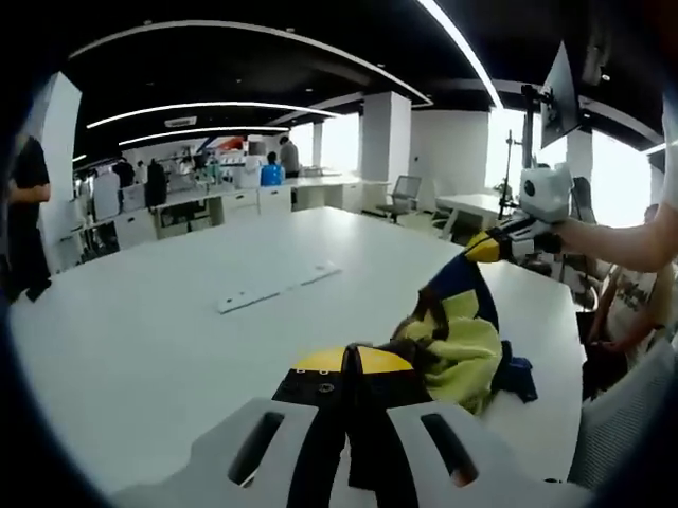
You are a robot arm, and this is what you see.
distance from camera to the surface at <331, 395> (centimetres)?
About 6.8 centimetres
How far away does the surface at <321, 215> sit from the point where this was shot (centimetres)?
About 107.1 centimetres
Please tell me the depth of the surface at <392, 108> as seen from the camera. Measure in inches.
About 142.5 inches
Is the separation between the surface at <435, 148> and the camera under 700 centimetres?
Yes
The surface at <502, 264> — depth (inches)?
About 23.7 inches
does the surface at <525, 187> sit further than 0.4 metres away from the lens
No
